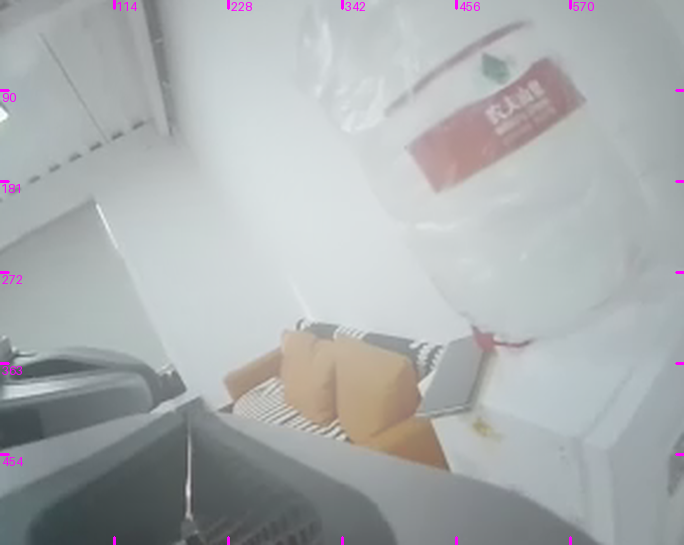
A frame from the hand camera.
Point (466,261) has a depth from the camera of 1.3 feet.
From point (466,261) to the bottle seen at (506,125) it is 0.5 feet.
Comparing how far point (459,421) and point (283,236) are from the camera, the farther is point (283,236).
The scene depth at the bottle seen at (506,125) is 1.1 feet.
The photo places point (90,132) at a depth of 8.1 feet.
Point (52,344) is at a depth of 8.5 feet.
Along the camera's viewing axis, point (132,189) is 9.5 feet out.
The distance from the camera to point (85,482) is 0.2 feet.
